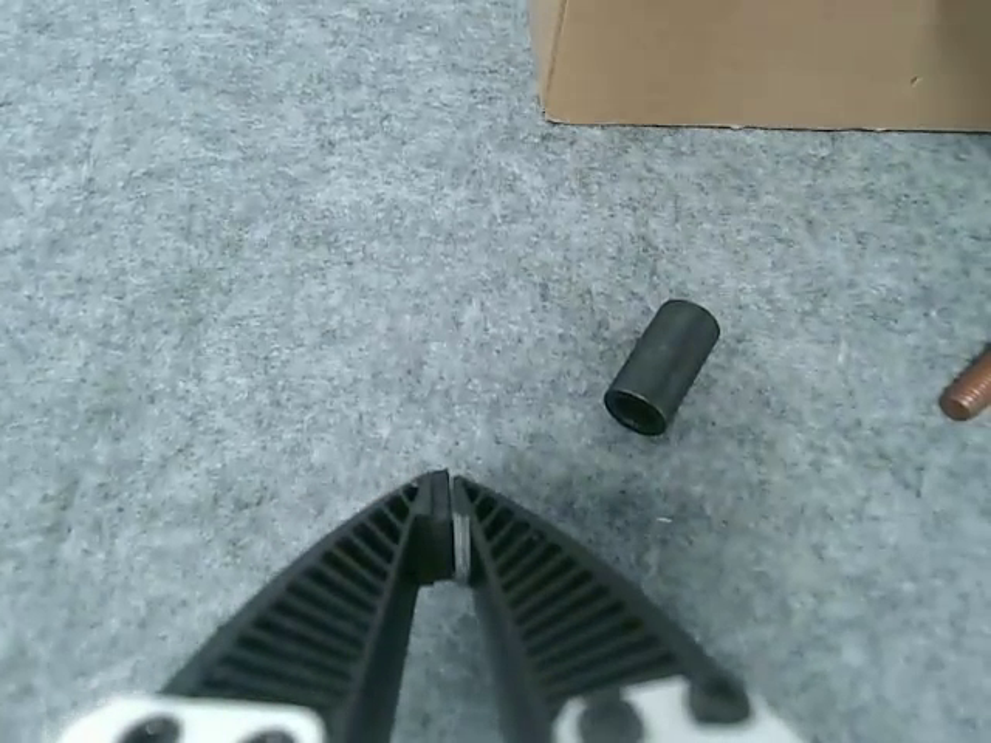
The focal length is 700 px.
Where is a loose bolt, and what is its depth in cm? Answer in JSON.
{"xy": [968, 386], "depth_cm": 19.3}
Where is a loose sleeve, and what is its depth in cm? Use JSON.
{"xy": [665, 367], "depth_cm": 17.8}
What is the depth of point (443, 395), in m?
0.19
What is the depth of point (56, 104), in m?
0.22
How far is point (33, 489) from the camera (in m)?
0.17
